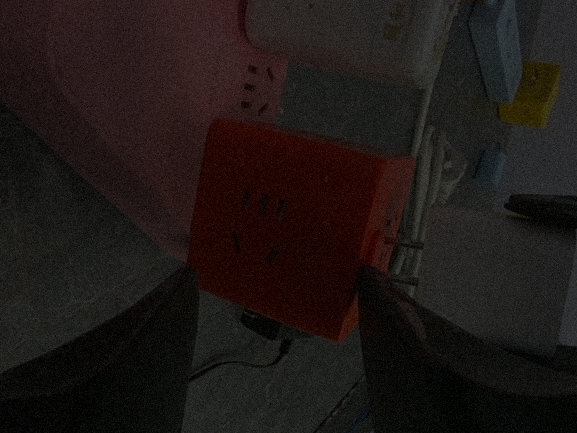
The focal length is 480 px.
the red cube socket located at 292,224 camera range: 14.6 cm
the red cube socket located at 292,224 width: 6.6 cm
